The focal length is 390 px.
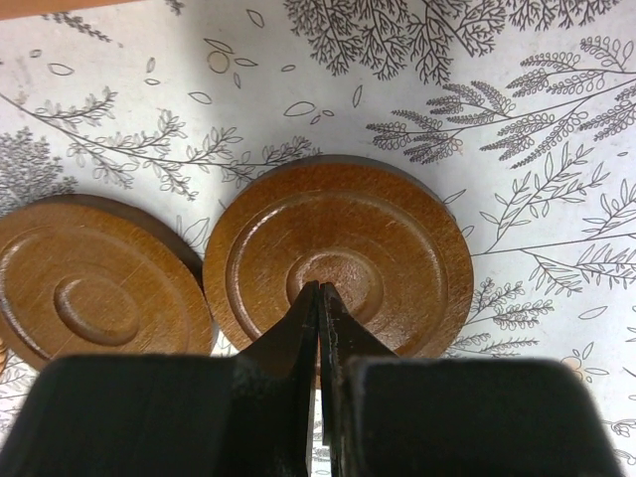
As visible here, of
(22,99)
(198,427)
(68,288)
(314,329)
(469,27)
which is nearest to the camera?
(198,427)

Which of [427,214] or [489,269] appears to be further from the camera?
[489,269]

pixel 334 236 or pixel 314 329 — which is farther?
pixel 334 236

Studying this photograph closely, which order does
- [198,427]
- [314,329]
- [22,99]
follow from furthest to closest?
[22,99] → [314,329] → [198,427]

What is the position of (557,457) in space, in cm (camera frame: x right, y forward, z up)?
(1.8, 2.9, -1.6)

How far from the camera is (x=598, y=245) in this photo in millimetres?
153

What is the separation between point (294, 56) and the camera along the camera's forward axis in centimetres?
13.1

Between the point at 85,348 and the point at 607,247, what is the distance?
235 millimetres

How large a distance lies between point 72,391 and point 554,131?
0.507 feet

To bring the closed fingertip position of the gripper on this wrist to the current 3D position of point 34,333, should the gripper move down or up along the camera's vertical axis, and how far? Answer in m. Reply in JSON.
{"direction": "down", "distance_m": 0.025}

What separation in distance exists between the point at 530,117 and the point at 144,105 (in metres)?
0.138

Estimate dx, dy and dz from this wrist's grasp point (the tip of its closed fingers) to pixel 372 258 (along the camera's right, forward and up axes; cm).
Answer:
(2.0, 0.3, 1.2)

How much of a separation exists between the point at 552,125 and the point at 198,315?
157mm

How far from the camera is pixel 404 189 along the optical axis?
0.137 m

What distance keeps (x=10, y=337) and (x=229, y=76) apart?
0.164m

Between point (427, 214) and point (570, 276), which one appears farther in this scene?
point (570, 276)

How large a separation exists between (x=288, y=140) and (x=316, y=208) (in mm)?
27

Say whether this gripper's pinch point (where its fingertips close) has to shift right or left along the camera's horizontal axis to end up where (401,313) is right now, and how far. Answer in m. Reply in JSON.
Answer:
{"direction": "right", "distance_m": 0.034}

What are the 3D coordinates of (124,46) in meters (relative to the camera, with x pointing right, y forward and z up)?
(-0.068, 0.134, 0.068)

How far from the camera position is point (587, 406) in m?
0.032

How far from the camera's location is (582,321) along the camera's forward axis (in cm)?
16.9

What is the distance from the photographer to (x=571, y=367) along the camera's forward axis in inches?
7.12

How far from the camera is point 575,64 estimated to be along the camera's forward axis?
0.126m

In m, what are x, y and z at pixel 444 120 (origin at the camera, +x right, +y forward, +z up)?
(0.043, 0.137, 0.043)

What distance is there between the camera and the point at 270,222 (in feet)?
0.487

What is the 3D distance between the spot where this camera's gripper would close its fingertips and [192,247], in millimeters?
60

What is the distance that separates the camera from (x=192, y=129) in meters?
0.145
